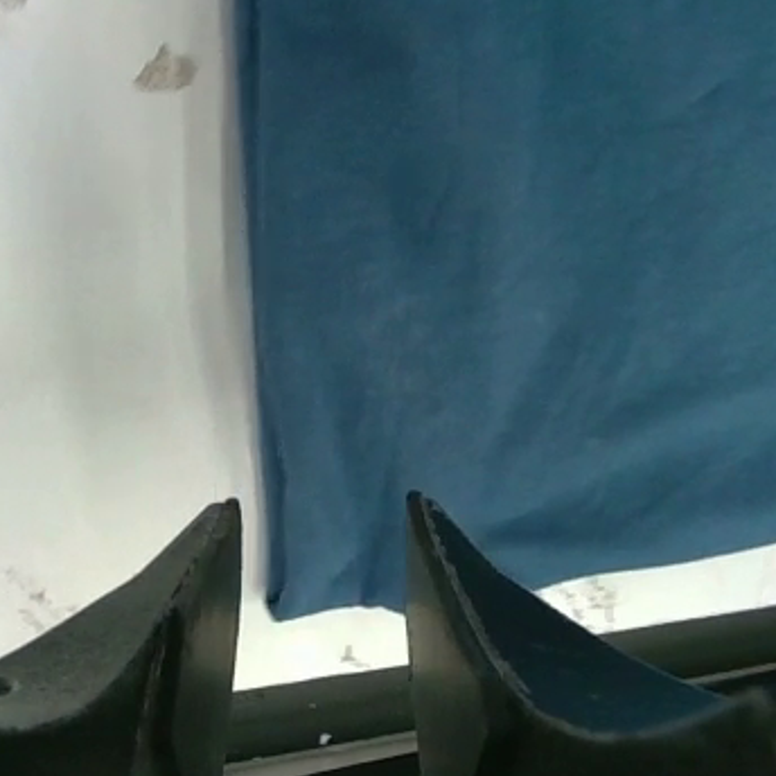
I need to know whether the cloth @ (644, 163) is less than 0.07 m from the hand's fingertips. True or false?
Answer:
False
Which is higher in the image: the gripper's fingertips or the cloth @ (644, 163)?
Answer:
The cloth @ (644, 163)
